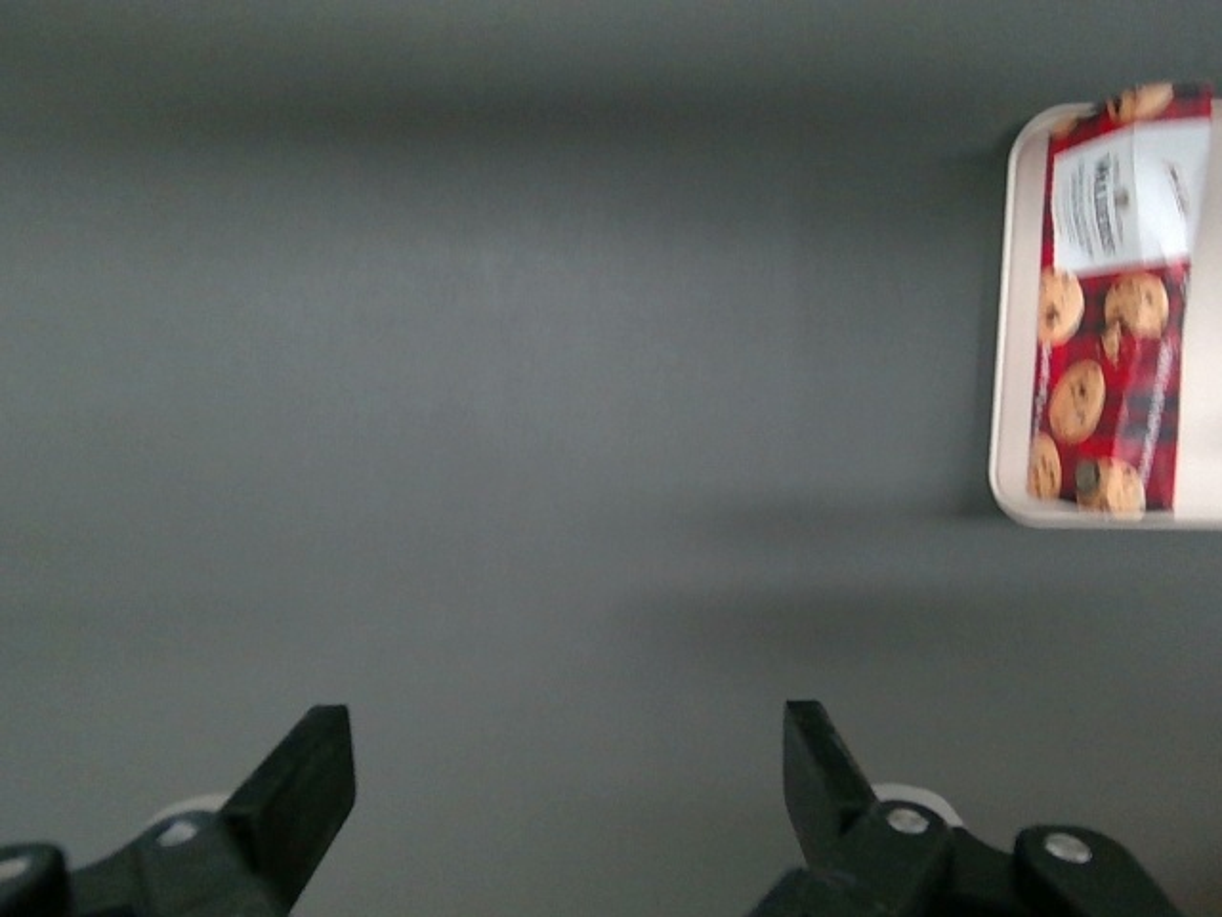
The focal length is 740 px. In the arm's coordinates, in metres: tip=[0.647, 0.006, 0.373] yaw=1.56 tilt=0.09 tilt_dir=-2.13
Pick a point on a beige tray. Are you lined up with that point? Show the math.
Beige tray: pixel (1007, 400)
Where the gripper would land: (638, 481)
Error right in the picture ≈ 0.250 m
Error up in the picture ≈ 0.056 m
Picture right, in the arm's axes = (cos(yaw), sin(yaw)) = (cos(1.56), sin(1.56)) = (0.011, 1.000)
Picture up, in the arm's axes = (-sin(yaw), cos(yaw)) = (-1.000, 0.011)
Move = error right * picture right + error up * picture up = 0.250 * (0.011, 1.000) + 0.056 * (-1.000, 0.011) = (-0.053, 0.251) m
Target = tip + move = (0.647, 0.006) + (-0.053, 0.251) = (0.594, 0.257) m
Distance to move = sqrt((-0.053)^2 + 0.251^2) = 0.257 m
Lined up (within 0.02 m)? 0.257 >= 0.02, so no
